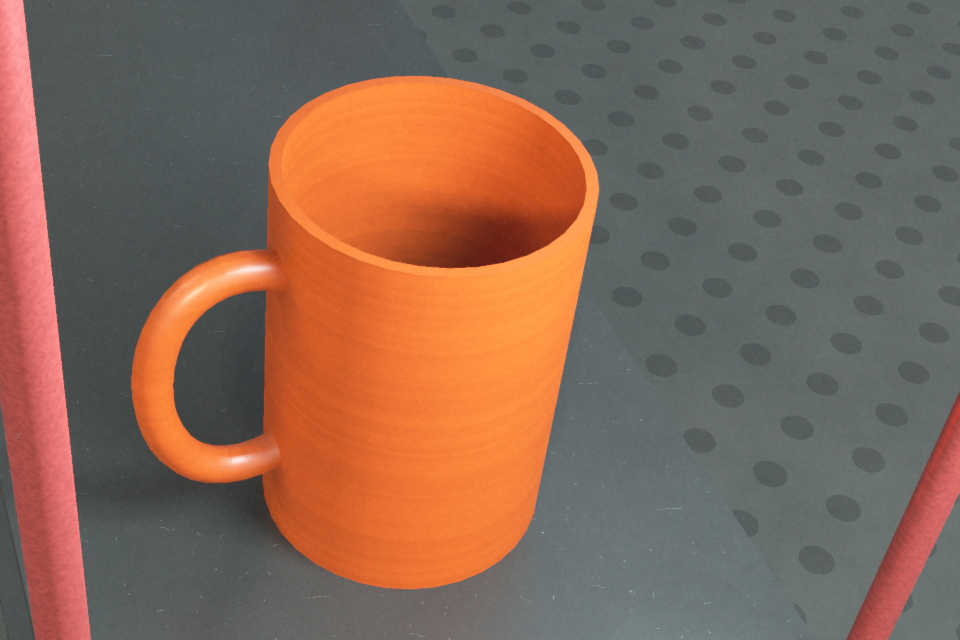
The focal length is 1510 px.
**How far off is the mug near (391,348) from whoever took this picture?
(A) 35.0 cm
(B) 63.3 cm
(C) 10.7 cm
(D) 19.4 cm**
A

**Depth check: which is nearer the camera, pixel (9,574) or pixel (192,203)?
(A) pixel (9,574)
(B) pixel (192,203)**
B

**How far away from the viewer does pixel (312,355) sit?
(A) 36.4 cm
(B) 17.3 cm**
A

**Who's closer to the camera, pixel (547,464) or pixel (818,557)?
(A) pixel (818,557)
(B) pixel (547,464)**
B

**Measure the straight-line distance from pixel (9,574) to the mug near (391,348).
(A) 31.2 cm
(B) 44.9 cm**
B

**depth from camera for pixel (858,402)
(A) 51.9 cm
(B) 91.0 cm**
B

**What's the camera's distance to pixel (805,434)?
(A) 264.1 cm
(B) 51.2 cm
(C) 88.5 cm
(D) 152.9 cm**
C

